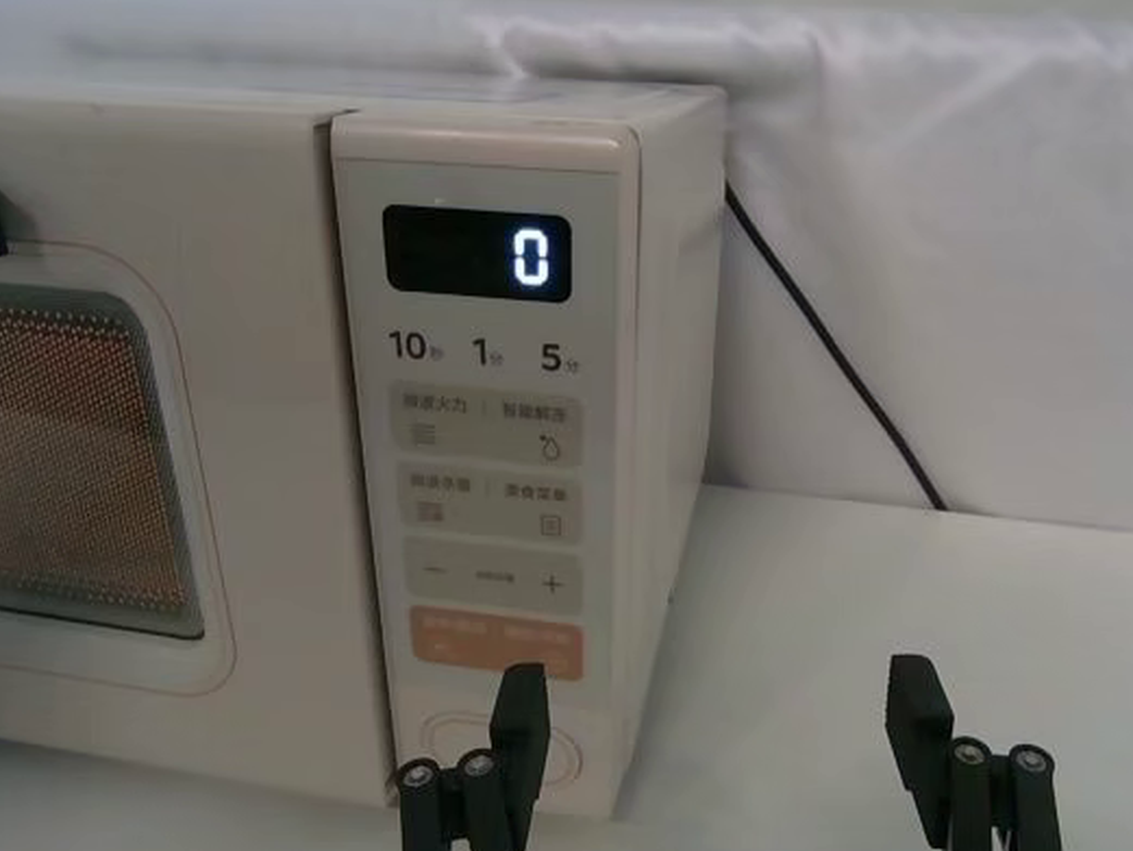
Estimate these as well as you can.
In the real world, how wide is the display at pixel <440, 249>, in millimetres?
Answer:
23mm
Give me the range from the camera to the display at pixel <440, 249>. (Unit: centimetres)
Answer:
23.3cm
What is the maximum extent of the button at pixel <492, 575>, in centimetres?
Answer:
5.7cm
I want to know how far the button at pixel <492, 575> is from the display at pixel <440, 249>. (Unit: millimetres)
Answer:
104mm
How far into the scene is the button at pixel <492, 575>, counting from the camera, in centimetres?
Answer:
27.1cm
